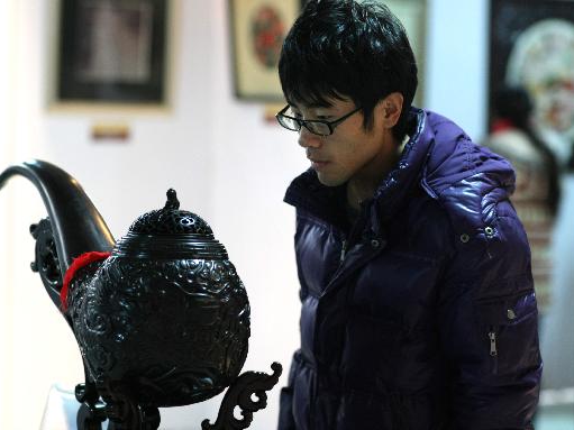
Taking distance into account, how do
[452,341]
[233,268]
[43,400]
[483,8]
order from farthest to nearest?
[483,8] > [43,400] > [452,341] > [233,268]

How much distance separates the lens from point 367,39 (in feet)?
5.47

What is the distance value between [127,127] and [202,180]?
407 millimetres

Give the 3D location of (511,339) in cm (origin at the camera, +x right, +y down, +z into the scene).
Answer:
(36, 20, 171)

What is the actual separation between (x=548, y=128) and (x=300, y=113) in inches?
209

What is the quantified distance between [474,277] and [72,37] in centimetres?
308

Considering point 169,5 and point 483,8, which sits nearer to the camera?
point 169,5

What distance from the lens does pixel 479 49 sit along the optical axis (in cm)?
633

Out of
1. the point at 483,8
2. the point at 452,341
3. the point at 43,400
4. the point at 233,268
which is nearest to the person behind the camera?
the point at 233,268

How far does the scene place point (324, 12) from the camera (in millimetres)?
1696

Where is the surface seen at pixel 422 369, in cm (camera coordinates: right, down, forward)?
(23, 26, 179)

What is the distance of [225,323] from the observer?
1.20 metres

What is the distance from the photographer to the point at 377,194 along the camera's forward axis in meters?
1.76

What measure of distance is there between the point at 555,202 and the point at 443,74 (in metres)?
0.98

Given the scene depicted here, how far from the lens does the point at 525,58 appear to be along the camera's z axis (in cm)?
661

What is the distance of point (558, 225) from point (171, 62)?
311 centimetres

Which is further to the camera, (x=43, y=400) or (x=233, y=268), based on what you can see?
(x=43, y=400)

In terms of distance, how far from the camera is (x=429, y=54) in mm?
6077

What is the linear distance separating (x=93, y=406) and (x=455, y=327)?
64cm

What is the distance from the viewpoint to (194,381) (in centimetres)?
121

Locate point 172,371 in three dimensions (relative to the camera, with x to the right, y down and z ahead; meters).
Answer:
(-0.13, 0.17, 1.19)

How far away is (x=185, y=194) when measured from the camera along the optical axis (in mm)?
4629
